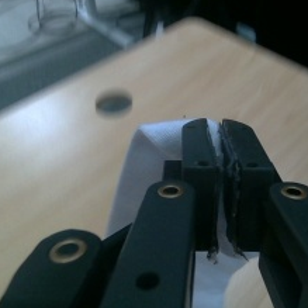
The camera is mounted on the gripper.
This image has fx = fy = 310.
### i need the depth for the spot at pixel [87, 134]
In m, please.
Approx. 0.389m.

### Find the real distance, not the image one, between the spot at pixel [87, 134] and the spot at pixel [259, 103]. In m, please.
Approx. 0.232m.

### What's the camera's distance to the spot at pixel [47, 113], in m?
Approx. 0.416m.

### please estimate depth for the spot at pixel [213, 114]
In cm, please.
Approx. 40.1cm.

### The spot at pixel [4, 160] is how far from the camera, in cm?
Approx. 36.7cm.

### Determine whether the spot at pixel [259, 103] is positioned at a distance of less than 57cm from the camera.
Yes.

